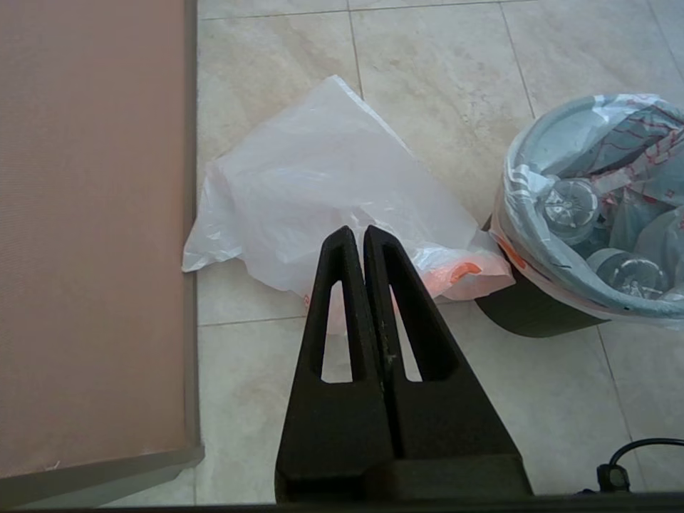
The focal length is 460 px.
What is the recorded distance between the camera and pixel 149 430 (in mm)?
461

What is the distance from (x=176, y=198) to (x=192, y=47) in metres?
0.352

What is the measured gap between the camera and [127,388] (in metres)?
0.425

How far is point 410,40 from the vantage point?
0.908m

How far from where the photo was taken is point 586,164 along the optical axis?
0.570 metres

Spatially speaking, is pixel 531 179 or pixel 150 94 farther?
pixel 150 94

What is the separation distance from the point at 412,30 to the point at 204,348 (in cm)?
70.8

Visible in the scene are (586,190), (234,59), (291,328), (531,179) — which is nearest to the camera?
(531,179)

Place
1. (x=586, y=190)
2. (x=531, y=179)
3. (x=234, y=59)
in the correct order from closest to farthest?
(x=531, y=179) → (x=586, y=190) → (x=234, y=59)

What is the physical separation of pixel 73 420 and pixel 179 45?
24.84 inches

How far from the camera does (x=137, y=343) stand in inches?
18.12

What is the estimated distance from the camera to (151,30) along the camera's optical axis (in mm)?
626

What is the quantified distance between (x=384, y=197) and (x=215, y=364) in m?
0.325

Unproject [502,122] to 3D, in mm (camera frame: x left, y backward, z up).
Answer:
(-282, -849, 237)

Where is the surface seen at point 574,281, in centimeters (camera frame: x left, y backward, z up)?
(-21.2, -44.0, -2.3)

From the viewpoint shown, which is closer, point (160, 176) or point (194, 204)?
point (160, 176)

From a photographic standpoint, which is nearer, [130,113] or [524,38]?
[130,113]

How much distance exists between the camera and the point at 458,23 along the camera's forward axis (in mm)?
930

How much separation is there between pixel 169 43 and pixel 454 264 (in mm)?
570

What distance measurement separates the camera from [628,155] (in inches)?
22.21

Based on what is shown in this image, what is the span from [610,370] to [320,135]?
541 millimetres

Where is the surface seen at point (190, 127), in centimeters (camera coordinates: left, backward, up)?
(24.8, -75.2, 20.8)

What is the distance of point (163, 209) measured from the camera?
0.580m
